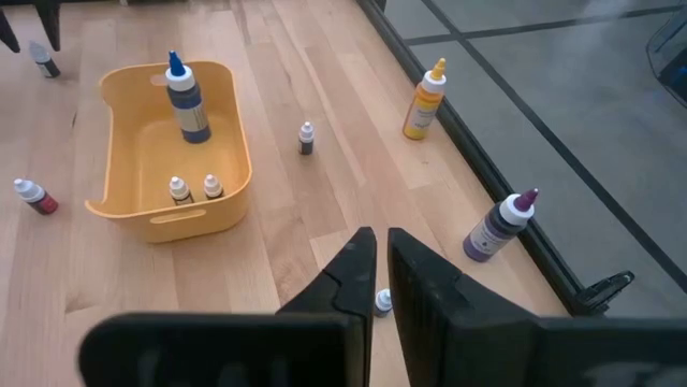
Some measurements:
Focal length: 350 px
**Question:** vertically in the picture, does the small bottle at (x=32, y=192) go down or up to reach the yellow bottle at (x=430, y=87)?
Options: up | down
**Answer:** up

**Question:** State whether the yellow bottle at (x=430, y=87) lies to the right or left of the small bottle at (x=32, y=192) as seen in the image.
Options: left | right
**Answer:** right

